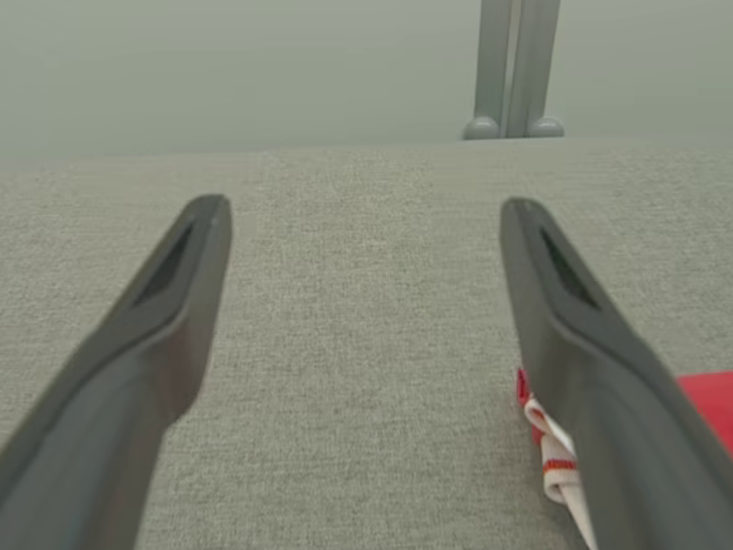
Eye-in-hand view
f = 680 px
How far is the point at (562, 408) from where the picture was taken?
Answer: 91 mm
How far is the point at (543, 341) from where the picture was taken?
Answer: 93 mm
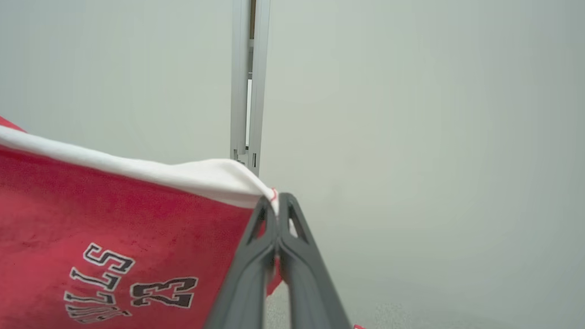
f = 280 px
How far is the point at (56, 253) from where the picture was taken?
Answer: 133 mm
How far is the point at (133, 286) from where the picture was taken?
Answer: 139 mm
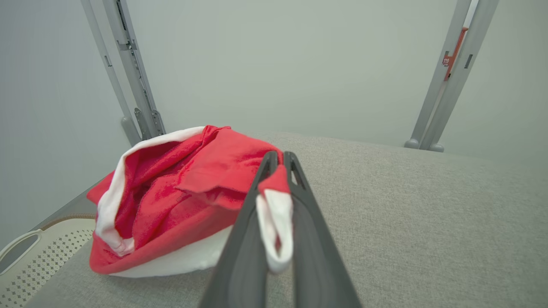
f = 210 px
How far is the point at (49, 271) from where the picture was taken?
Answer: 485 mm
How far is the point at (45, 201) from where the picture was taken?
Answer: 576 mm
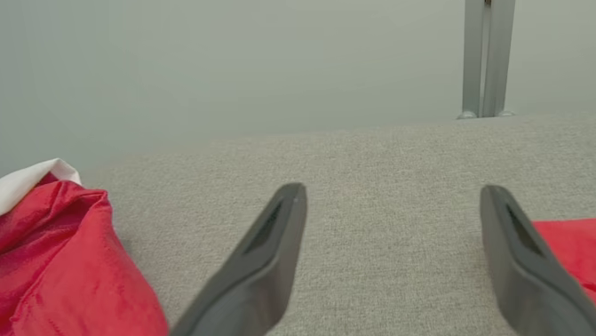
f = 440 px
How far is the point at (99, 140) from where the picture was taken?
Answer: 888 mm
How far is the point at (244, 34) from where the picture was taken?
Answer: 747 mm
